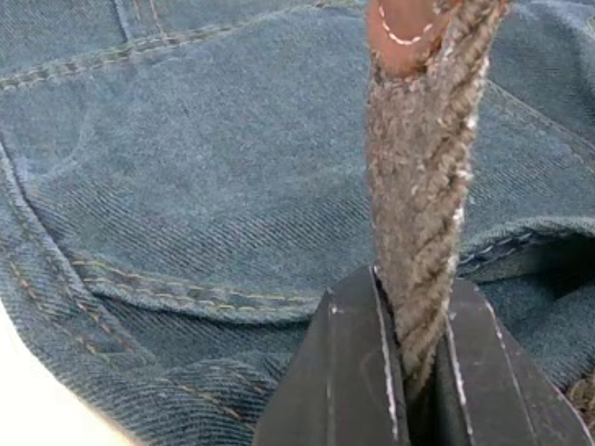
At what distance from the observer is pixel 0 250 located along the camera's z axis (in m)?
0.150

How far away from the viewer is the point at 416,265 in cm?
6.8

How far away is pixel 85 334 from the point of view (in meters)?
0.134

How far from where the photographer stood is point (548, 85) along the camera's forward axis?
0.198 meters

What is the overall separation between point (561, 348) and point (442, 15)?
0.080m

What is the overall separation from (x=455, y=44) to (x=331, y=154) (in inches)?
4.37

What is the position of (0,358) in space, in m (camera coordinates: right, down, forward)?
(-0.059, 0.027, 0.131)

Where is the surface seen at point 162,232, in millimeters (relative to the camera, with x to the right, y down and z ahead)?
(-31, 2, 151)

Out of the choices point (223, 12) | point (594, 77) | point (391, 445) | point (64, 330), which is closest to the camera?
point (391, 445)

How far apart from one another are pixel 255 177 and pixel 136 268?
40mm

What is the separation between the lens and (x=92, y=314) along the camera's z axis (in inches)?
5.37

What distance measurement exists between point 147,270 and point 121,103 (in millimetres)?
67

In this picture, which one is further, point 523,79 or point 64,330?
point 523,79

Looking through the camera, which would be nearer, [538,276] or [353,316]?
[353,316]

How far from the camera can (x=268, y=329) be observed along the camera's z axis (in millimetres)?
135

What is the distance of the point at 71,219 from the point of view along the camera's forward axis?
0.153 m

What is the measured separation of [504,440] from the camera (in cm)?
5.9

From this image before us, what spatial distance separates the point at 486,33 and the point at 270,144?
0.117m

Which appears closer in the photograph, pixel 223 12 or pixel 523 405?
pixel 523 405

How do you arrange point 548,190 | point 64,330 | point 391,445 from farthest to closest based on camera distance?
point 548,190
point 64,330
point 391,445

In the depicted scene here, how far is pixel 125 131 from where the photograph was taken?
0.180 metres

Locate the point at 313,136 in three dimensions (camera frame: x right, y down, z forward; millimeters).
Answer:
(5, -24, 182)

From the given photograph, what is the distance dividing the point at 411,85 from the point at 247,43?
15.5cm
